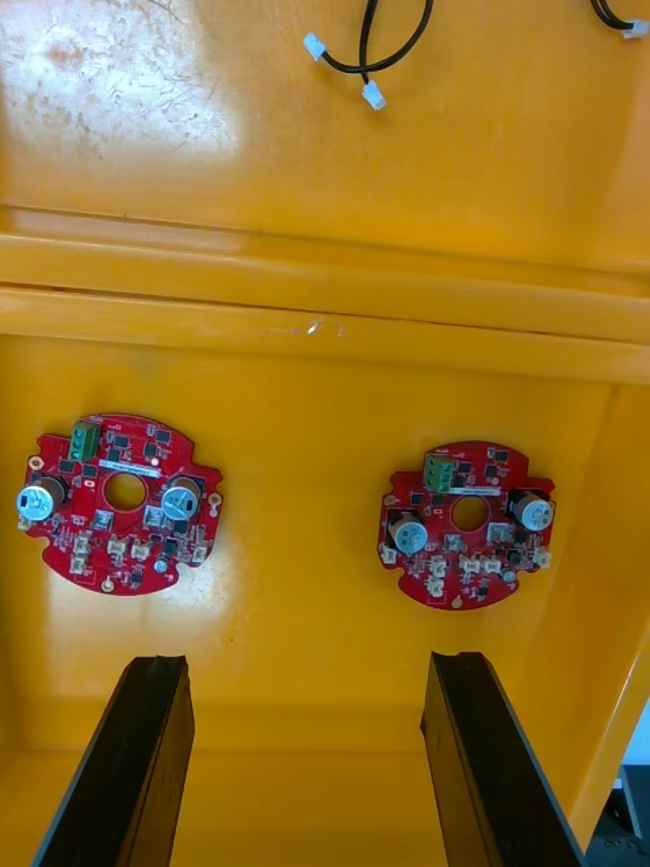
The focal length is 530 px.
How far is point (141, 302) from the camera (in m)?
0.167
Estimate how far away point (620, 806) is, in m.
0.379
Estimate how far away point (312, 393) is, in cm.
24.9
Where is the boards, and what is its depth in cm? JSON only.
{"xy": [136, 542], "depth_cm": 25.7}
